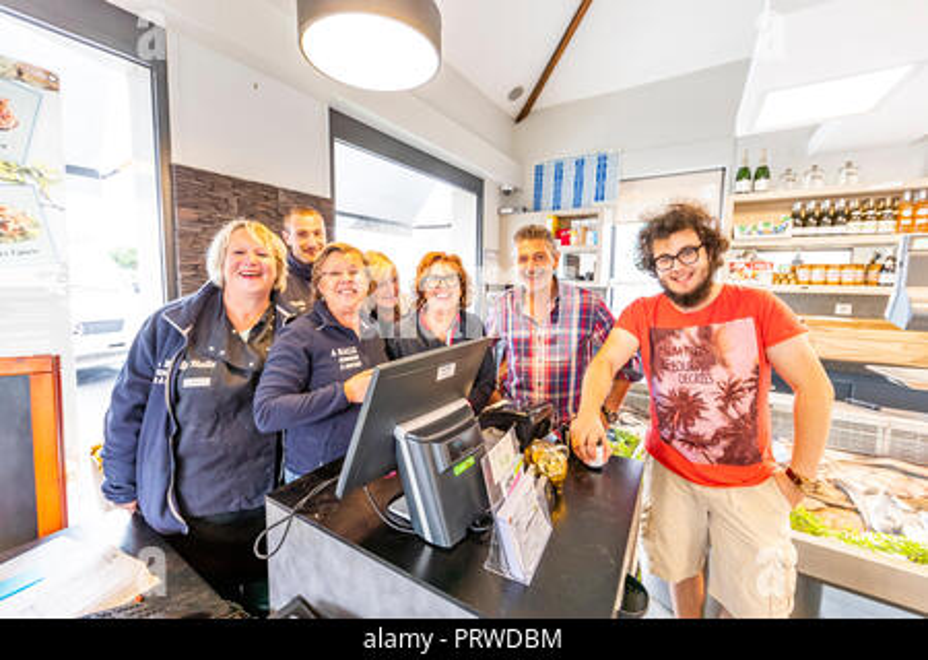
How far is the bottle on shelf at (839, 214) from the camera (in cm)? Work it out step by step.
Edges: (840, 198), (839, 231)
Real span ≈ 22.5 cm
Apparent span = sqrt((840 - 839)^2 + (231 - 198)^2) = 33 px
Focal length ≈ 390 px
Depth = focal length * real span / apparent span = 390 * 22.5 / 33 = 265.9 cm
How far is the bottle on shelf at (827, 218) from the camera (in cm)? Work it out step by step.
Edges: (828, 199), (827, 232)
Real span ≈ 22.9 cm
Apparent span = sqrt((828 - 827)^2 + (232 - 199)^2) = 33 px
Depth = focal length * real span / apparent span = 390 * 22.9 / 33 = 270.6 cm
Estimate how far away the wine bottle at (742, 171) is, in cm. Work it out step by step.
Edges: (743, 150), (743, 193)
Real span ≈ 33.9 cm
Apparent span = 193 - 150 = 43 px
Depth = focal length * real span / apparent span = 390 * 33.9 / 43 = 307.5 cm
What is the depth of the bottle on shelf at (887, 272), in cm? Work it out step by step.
Edges: (889, 255), (885, 286)
Real span ≈ 20.1 cm
Apparent span = sqrt((889 - 885)^2 + (286 - 255)^2) = 31 px
Depth = focal length * real span / apparent span = 390 * 20.1 / 31 = 252.9 cm
